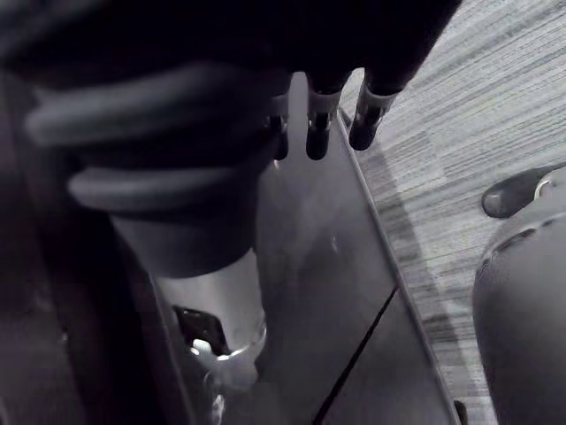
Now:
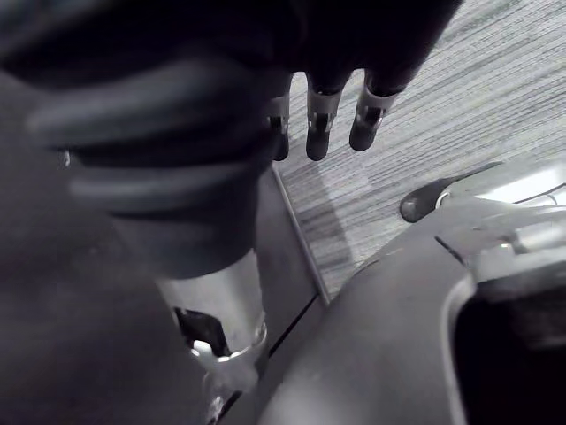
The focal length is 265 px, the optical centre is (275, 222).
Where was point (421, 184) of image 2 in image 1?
[507, 175]
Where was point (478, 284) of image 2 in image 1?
out of view
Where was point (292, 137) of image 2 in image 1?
hidden
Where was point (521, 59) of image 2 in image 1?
out of view
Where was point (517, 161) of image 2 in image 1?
out of view
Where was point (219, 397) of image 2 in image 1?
on the gripper
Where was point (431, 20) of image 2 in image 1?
on the gripper
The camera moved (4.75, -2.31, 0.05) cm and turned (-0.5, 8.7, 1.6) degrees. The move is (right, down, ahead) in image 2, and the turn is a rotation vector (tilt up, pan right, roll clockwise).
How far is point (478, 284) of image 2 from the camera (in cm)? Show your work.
Same point in image 1: out of view, so can't triangulate
Estimated depth ~ 8.0 cm
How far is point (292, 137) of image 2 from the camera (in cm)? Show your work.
Same point in image 1: hidden, so can't triangulate
Estimated depth ~ 63.1 cm
